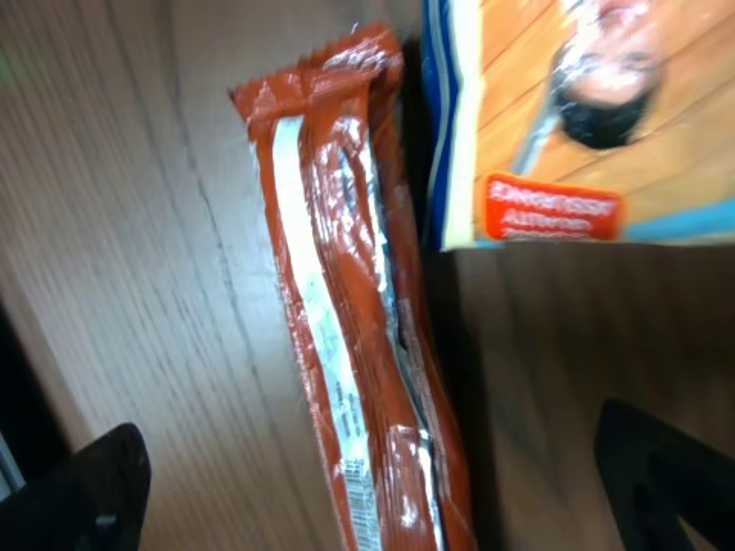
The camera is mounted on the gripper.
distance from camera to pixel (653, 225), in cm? 8.0 centimetres
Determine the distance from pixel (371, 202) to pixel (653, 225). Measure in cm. 5.3 centimetres
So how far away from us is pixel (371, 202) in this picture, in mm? 107 millimetres
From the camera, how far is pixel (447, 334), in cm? 14.2 centimetres
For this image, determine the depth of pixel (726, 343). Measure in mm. 117 millimetres
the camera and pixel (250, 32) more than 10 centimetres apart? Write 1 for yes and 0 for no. 1
